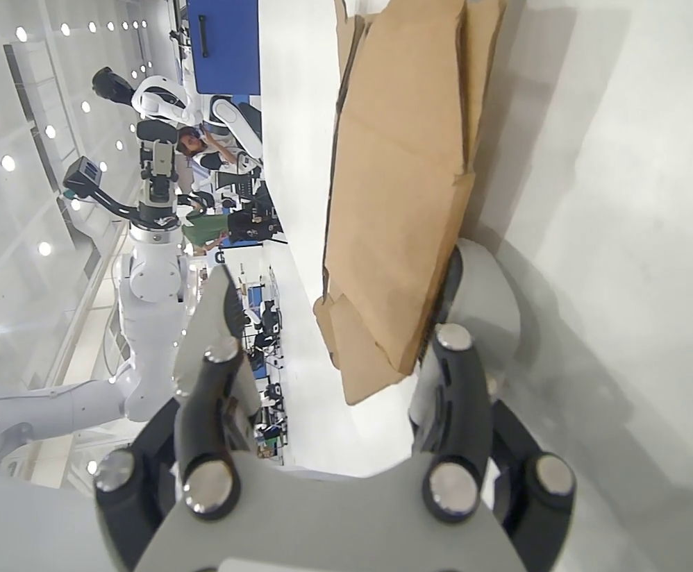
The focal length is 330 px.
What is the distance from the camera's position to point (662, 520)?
6.9 cm

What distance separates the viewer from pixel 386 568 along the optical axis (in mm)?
52

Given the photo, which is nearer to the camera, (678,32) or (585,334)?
(678,32)

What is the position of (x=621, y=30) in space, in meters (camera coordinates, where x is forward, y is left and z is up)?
(0.064, -0.057, 0.053)

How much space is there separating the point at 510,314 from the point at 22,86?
6.717 meters

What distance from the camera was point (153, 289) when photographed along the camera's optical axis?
1.690ft

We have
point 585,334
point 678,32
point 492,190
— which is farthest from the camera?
point 492,190

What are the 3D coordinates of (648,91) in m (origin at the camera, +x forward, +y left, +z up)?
(0.062, -0.060, 0.038)

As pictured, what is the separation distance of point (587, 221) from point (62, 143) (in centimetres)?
694.8

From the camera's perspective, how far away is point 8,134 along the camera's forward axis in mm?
3787

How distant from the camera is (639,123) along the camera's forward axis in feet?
0.212

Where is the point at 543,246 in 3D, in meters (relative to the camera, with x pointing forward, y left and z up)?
(0.090, -0.053, 0.011)

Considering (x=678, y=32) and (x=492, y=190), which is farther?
(x=492, y=190)

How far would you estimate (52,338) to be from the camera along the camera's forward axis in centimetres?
457.2

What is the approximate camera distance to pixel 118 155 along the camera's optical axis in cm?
599.5

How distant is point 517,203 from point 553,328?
3.6 centimetres

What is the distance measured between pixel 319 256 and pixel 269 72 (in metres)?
0.331

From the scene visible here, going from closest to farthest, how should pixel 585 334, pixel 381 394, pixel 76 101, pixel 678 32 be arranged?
pixel 678 32, pixel 585 334, pixel 381 394, pixel 76 101

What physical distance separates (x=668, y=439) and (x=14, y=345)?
599.6 centimetres

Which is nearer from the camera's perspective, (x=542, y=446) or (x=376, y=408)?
(x=542, y=446)

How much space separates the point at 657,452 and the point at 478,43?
0.100 metres

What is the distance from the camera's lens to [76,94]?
16.074ft

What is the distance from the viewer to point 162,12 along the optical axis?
5.581m
